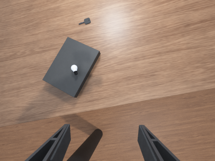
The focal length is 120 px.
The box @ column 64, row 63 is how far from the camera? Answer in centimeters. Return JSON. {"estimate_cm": 44.0}
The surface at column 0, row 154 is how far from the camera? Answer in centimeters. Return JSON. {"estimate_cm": 114.5}
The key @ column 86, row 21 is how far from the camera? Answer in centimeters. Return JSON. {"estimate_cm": 49.0}
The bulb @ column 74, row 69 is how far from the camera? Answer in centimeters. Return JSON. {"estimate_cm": 41.0}
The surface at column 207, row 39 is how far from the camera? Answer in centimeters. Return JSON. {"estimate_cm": 42.1}
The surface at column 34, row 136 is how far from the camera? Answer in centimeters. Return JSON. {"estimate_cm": 113.9}
